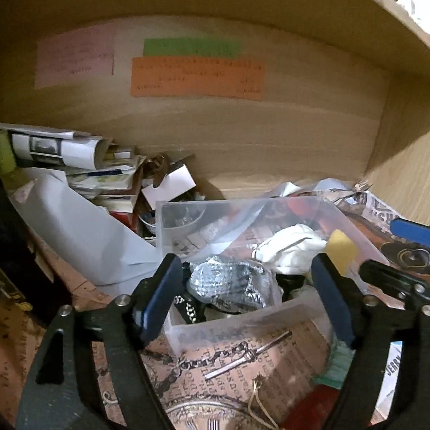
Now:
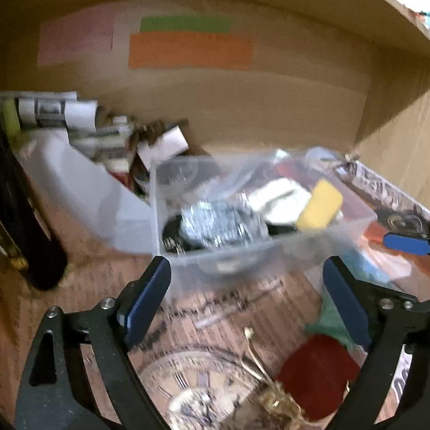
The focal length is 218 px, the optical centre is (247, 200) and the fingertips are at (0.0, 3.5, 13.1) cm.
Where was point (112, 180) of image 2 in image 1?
[114, 222]
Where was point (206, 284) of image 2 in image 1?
[215, 336]
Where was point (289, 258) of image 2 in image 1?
[300, 308]
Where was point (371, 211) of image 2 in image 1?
[383, 258]
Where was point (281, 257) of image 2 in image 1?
[292, 308]
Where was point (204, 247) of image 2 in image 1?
[214, 305]
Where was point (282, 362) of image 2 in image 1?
[289, 411]
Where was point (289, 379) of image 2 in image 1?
[294, 427]
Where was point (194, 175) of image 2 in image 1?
[201, 214]
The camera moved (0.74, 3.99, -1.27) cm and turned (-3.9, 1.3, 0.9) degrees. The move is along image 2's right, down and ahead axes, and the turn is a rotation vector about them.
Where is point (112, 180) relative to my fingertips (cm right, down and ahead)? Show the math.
Same point in image 1: (114, 222)
Lens distortion: too large to triangulate
Depth by eye ≈ 23.9 cm
Right of the camera ≈ -17.3 cm
Down from the camera ≈ -2.5 cm
From the fingertips = (right, down, depth) - fingertips = (-17.3, -2.5, 23.9) - (0.0, 3.5, 13.1) = (-17.3, -6.0, 10.8) cm
Between the fingers? no
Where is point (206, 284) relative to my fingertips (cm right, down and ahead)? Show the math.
Same point in image 1: (215, 336)
Lens distortion: too large to triangulate
Depth by eye ≈ 19.2 cm
Right of the camera ≈ -3.9 cm
Down from the camera ≈ 7.9 cm
From the fingertips = (right, down, depth) - fingertips = (-3.9, 7.9, 19.2) - (0.0, 3.5, 13.1) = (-3.9, 4.4, 6.1) cm
Between the fingers? no
